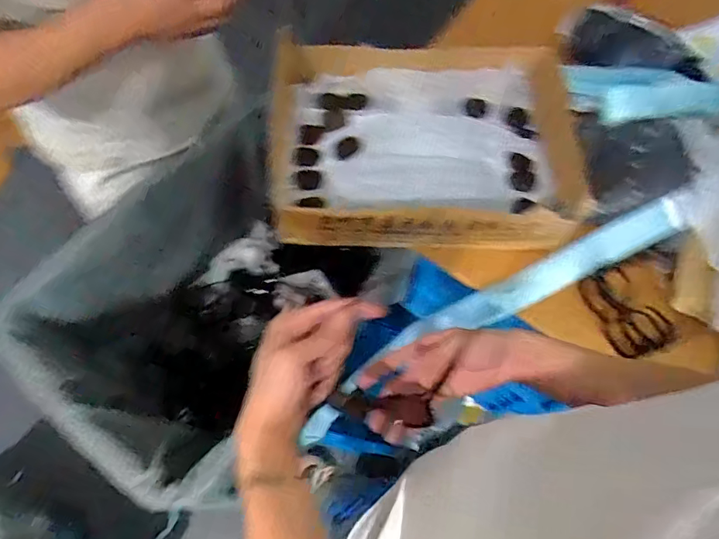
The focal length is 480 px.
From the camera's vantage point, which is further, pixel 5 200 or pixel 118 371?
pixel 5 200

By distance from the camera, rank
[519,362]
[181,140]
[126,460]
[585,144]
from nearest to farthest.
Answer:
1. [519,362]
2. [126,460]
3. [585,144]
4. [181,140]

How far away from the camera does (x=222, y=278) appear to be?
1024 mm

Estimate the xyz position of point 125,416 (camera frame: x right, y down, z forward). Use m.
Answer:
(-0.357, 0.224, 0.728)

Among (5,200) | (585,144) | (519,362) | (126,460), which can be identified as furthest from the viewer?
(5,200)

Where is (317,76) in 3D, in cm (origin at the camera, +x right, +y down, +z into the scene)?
(-6.9, -31.5, 77.6)

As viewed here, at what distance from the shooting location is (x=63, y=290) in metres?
0.821

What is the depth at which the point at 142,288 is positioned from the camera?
0.925 m

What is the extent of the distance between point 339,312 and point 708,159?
2.233 ft

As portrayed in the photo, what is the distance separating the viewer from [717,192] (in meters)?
0.717

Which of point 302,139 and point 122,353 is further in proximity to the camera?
point 122,353

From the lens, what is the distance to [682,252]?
0.712m

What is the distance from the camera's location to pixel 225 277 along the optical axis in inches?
40.30

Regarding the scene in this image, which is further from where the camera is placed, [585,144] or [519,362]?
[585,144]

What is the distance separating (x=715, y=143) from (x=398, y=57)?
52.4 cm

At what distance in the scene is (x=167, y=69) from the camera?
0.681m

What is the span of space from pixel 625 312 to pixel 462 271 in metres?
0.254

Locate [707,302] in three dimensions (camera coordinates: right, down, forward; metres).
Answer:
(0.512, 0.048, 0.700)

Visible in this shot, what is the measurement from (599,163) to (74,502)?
4.435 ft

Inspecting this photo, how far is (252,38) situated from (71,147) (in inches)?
13.35

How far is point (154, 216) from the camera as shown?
35.19 inches

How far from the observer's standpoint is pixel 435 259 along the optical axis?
2.521 feet
